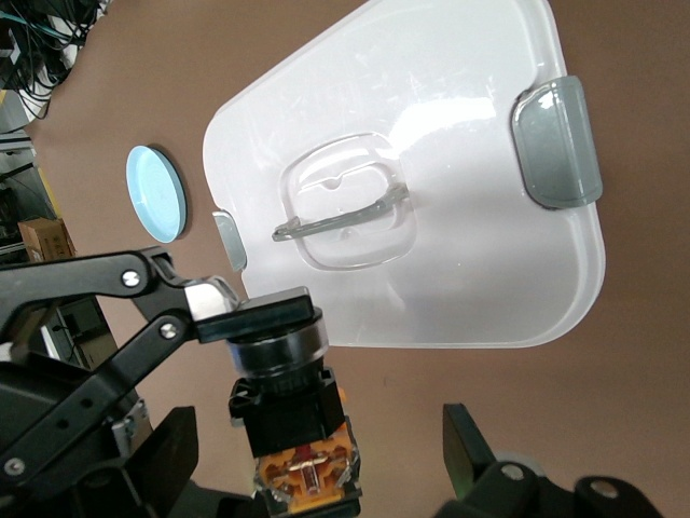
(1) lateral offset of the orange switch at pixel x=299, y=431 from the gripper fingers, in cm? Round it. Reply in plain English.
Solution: Roughly 1 cm to the left.
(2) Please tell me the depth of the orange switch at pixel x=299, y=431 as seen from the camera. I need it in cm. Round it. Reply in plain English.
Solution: Roughly 17 cm from the viewpoint.
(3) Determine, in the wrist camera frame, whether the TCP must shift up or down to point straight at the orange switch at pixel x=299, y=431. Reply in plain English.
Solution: Down, in the image.
